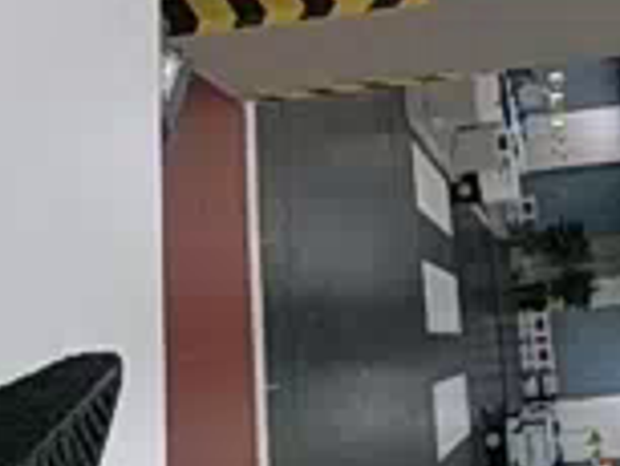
From where this photo was taken, how far away is the point at (378, 34)? About 8 feet
What is the distance between the camera and the point at (447, 176)? About 28 feet
distance from camera to the point at (423, 293)? About 22 feet
Work out which of the point at (42, 18) and the point at (160, 366) is closer to the camera. The point at (42, 18)
Say which is nearer to the lens: the point at (10, 95) or the point at (540, 119). The point at (10, 95)
